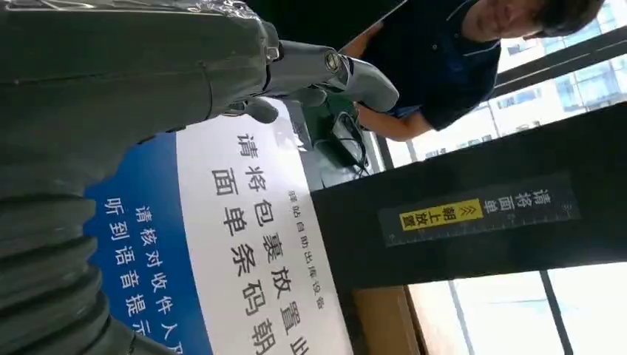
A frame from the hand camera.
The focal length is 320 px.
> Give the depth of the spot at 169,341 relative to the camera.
23.9 centimeters
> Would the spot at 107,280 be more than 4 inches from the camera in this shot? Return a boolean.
true
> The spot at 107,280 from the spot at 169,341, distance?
6.6 centimeters
